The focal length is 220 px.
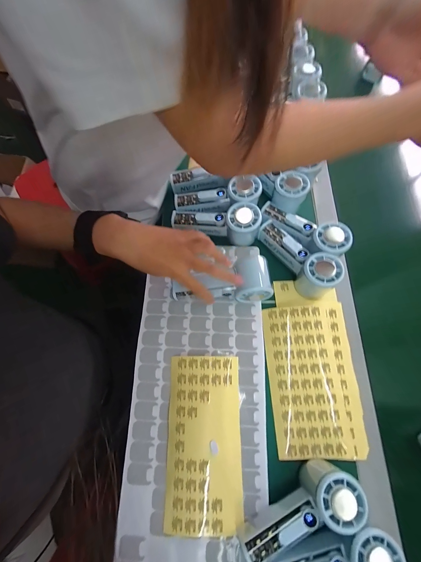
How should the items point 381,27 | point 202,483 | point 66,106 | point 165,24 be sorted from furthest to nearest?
point 381,27
point 202,483
point 66,106
point 165,24

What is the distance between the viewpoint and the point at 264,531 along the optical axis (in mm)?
233

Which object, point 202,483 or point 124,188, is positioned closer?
point 202,483

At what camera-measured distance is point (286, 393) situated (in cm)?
32.8

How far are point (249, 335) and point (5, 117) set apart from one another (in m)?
2.003

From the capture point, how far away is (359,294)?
2.905ft

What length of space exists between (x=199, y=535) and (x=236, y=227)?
0.429 meters

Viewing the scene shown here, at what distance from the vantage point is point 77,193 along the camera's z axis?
0.389 metres

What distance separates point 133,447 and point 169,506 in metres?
0.087

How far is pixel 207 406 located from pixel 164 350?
4.09 inches

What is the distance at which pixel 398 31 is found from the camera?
0.340m

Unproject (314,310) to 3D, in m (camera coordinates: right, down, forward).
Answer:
(0.168, 0.053, 0.369)

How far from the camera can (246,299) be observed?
36.1cm

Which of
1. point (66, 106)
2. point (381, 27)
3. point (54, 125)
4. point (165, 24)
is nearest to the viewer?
point (165, 24)

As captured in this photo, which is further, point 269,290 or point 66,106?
point 269,290

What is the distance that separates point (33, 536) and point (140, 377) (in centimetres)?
41.5

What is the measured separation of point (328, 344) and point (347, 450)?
0.147 m

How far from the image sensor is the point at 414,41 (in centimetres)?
34.3

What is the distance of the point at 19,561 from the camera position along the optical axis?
1.084 feet

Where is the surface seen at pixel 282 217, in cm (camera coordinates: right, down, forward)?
(12.4, -10.4, 41.3)

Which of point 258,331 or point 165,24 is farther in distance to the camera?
point 258,331

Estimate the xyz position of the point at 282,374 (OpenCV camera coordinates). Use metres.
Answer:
(0.110, 0.149, 0.339)

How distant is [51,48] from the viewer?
144 millimetres
